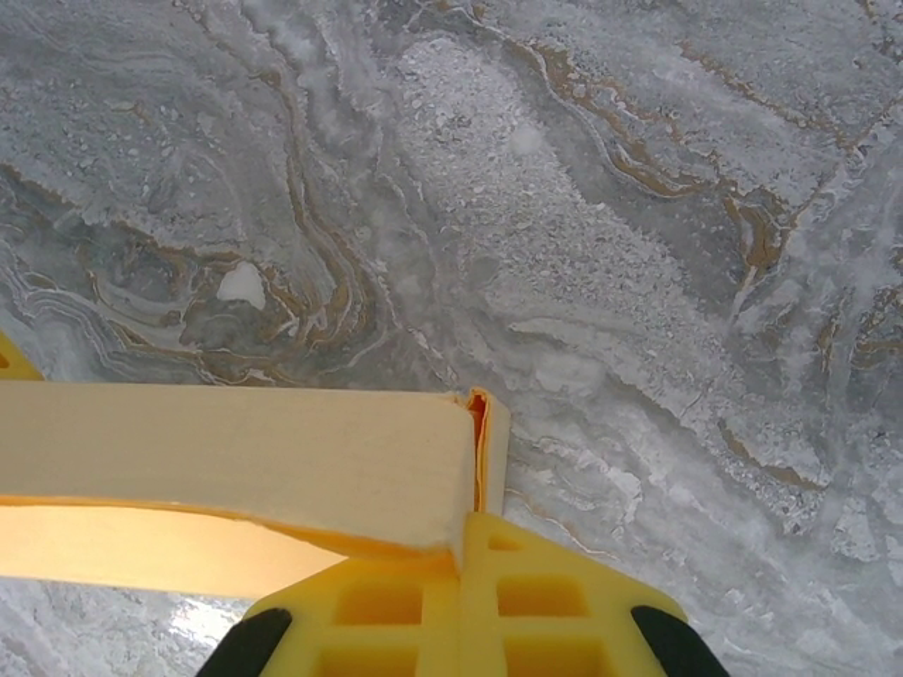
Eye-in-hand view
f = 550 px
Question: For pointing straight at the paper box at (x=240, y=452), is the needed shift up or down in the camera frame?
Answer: up

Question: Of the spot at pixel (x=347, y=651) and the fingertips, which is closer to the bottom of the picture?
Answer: the spot at pixel (x=347, y=651)

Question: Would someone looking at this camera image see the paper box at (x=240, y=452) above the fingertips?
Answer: yes

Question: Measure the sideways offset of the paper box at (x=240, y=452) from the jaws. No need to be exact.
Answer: left: 36 millimetres

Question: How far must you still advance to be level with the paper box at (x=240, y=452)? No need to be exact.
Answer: about 5 millimetres

